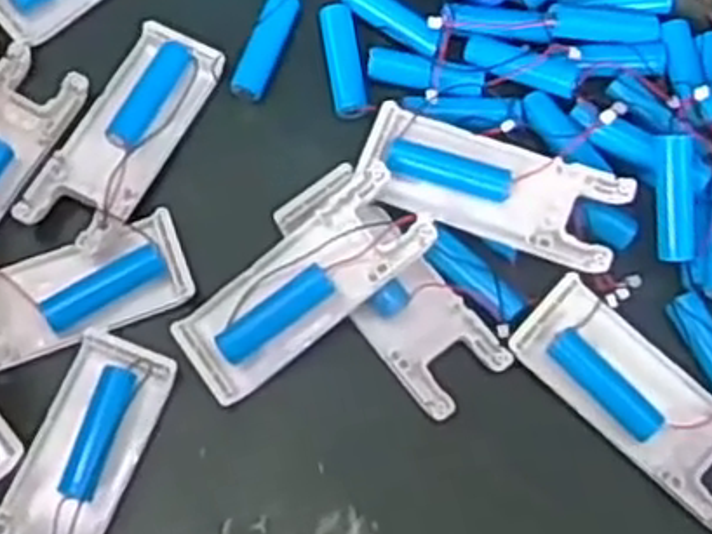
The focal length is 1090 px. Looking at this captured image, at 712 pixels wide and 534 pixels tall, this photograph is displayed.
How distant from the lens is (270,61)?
0.465 metres

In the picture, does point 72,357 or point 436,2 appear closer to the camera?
point 72,357

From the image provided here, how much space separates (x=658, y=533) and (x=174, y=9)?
0.962ft

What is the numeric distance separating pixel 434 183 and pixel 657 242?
0.093 metres

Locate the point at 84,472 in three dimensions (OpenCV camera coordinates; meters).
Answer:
(-0.101, 0.076, 0.414)

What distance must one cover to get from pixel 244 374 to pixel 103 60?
15.3 centimetres

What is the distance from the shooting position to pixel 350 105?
461 millimetres

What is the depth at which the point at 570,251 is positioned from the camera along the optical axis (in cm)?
42.6

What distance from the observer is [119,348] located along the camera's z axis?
16.85 inches

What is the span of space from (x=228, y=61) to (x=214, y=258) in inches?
3.44

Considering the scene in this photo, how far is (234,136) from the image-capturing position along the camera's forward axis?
1.532 feet

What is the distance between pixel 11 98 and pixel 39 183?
0.152ft

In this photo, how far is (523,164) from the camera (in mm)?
438

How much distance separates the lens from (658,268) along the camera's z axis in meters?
0.444

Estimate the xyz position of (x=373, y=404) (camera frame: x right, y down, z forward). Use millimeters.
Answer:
(7, 53, 431)

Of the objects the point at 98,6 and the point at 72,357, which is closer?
the point at 72,357

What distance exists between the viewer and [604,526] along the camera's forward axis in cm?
41.9

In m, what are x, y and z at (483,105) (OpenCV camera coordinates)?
(0.053, -0.068, 0.453)

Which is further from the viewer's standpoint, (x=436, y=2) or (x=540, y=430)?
(x=436, y=2)

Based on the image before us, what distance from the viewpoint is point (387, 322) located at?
0.440 metres

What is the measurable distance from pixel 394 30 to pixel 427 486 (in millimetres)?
192
